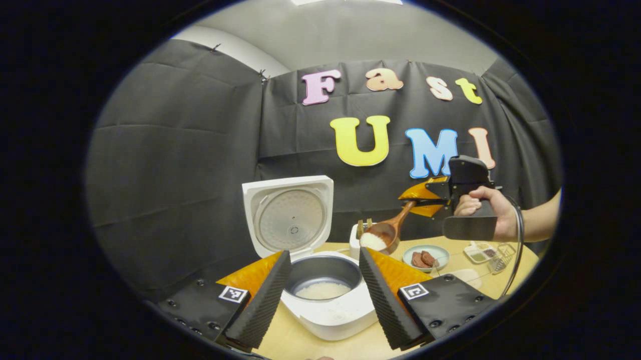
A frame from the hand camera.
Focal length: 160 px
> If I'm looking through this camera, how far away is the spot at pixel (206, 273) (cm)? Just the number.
53.9
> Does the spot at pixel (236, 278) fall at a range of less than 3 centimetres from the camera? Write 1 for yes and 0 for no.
0
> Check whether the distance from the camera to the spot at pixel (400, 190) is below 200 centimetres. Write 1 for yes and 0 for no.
1
